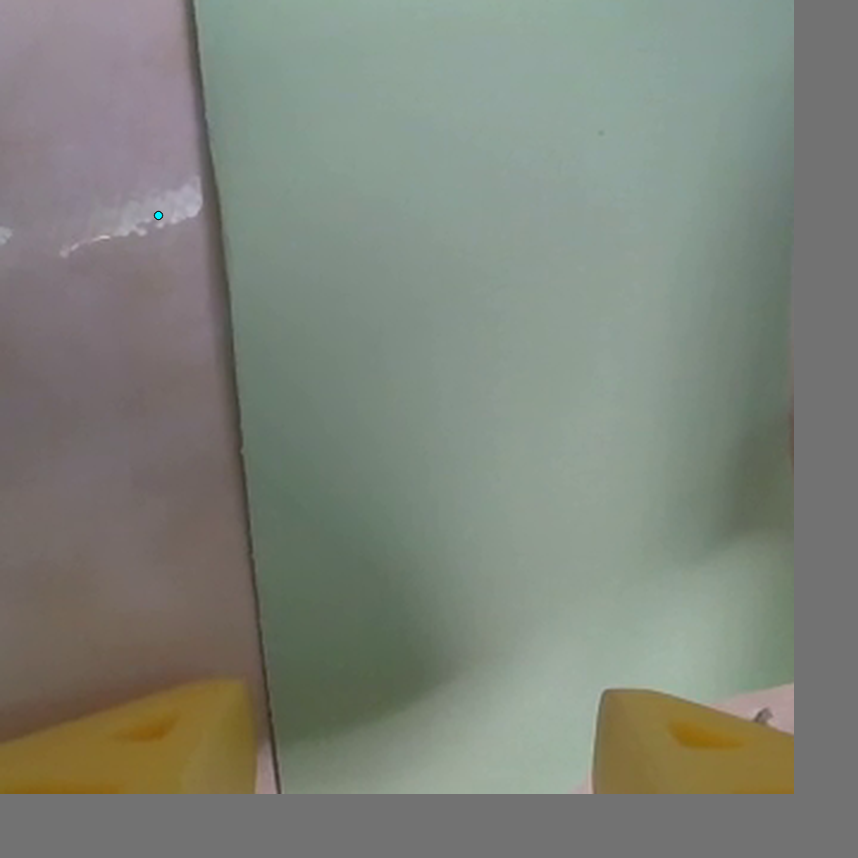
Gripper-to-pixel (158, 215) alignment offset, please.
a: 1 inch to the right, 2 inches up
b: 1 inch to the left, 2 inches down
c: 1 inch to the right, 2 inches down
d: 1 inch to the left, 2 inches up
d
